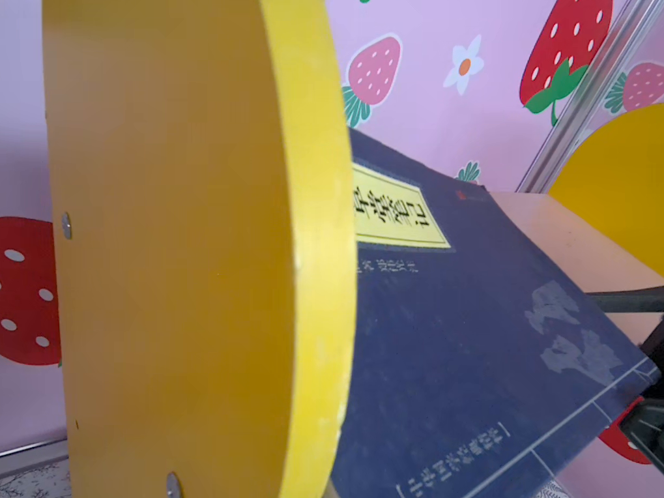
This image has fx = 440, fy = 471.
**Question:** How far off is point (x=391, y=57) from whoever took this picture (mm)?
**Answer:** Looks like 511 millimeters.

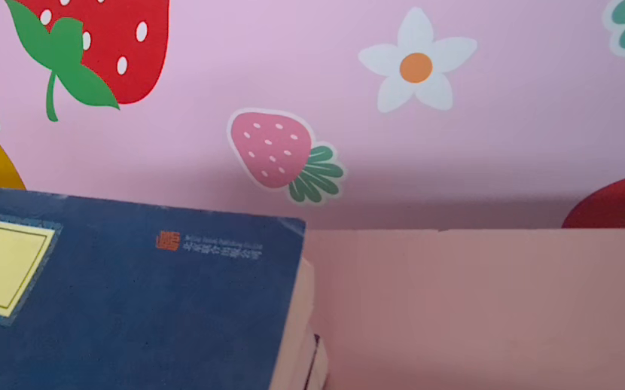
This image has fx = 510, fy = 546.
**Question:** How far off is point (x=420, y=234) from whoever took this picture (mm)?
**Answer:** Looks like 213 millimeters.

